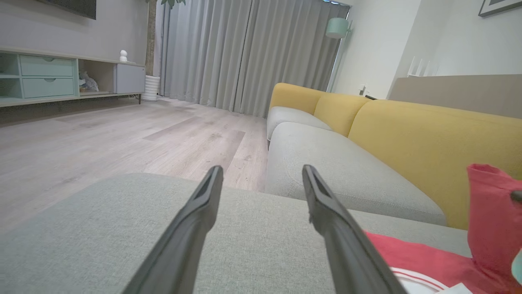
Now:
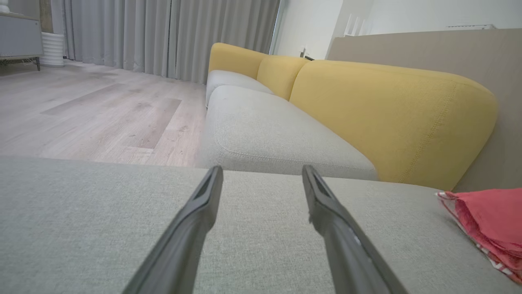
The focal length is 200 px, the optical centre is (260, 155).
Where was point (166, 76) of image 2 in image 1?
[232, 110]
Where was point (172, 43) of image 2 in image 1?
[240, 83]
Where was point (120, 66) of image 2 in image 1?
[197, 101]
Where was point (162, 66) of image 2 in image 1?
[230, 102]
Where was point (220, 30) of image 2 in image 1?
[282, 71]
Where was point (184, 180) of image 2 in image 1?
[277, 204]
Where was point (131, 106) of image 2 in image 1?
[206, 136]
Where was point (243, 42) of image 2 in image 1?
[302, 81]
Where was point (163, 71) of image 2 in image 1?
[230, 106]
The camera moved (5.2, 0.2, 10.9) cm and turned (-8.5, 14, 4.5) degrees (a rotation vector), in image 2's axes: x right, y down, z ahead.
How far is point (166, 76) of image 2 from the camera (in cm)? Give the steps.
In image 1: (232, 110)
Lens distortion: small
With the camera's turn undone = (232, 110) rotated by (8.5, -14, -4.5) degrees = (171, 78)
Disparity in x = 171 − 166 = 5 px, too small to triangulate
Depth by eye ≈ 313.5 cm
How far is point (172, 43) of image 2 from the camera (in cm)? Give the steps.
In image 1: (240, 83)
Lens distortion: small
With the camera's turn undone = (240, 83) rotated by (8.5, -14, -4.5) degrees = (177, 45)
Disparity in x = 177 − 172 = 5 px, too small to triangulate
Depth by eye ≈ 296.1 cm
